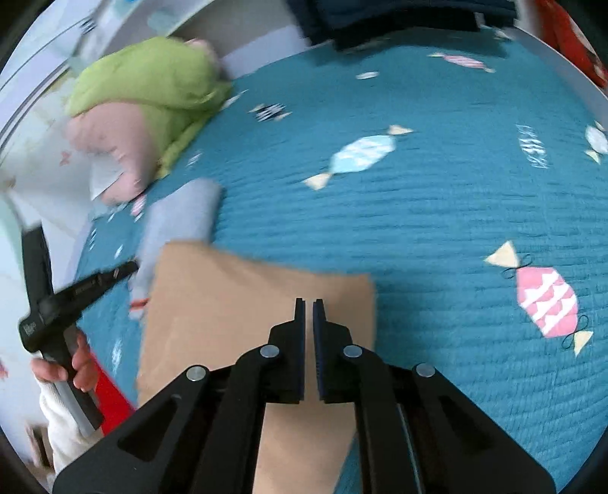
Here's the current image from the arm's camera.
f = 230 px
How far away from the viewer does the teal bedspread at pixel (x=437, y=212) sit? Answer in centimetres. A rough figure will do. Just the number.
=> 23
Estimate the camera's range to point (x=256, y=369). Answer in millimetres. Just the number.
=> 66
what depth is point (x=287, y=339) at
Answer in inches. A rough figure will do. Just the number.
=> 3
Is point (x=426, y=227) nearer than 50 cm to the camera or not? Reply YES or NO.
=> YES.
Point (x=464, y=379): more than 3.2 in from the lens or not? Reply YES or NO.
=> YES.
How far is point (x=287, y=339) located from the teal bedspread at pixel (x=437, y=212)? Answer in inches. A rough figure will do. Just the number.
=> 9
